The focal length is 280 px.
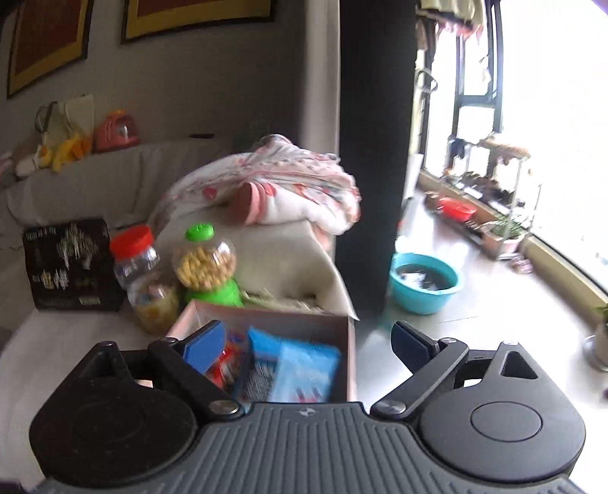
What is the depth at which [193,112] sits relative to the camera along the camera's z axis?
99.2 centimetres

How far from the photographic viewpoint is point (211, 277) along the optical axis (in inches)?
13.62

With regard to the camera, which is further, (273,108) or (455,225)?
(455,225)

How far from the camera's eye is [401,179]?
95.9 cm

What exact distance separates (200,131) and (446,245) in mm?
1755

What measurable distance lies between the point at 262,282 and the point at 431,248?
5.675ft

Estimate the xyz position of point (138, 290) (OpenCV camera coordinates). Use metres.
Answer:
(-0.241, 0.049, 0.356)

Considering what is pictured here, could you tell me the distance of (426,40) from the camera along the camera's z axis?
150.1cm

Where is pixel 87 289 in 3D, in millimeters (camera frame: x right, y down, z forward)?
(-375, 57, 378)

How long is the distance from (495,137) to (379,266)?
1.466 m

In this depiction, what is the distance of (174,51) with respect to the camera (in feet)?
2.866

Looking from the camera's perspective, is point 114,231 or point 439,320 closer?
point 114,231

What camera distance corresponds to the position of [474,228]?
202.2 cm

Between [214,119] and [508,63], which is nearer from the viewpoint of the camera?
[214,119]

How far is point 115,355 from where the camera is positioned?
0.069m

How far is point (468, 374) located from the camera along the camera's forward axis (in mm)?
76

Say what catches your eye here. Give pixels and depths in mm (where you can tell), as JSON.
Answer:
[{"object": "teal basin", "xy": [424, 283]}, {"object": "rolled floral blanket", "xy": [266, 190], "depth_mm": 386}]

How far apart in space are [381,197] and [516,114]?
6.243ft
